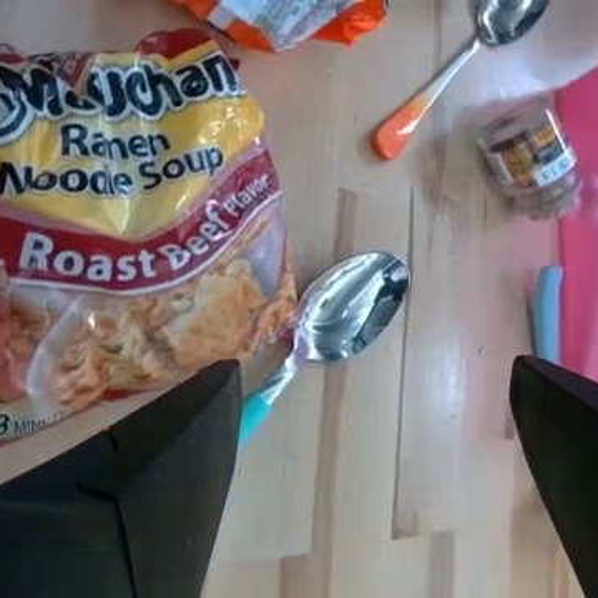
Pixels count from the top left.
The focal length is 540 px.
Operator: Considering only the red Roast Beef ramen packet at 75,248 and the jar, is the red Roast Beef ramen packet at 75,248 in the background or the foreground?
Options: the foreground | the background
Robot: the foreground
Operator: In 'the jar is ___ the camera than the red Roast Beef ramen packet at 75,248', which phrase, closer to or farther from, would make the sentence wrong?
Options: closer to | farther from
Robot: closer to
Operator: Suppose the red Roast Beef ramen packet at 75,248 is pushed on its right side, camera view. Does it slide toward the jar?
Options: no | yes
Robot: no
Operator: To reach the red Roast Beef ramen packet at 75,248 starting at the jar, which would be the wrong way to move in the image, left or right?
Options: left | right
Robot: right
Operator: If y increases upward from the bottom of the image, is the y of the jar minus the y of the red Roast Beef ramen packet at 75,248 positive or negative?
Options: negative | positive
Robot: positive
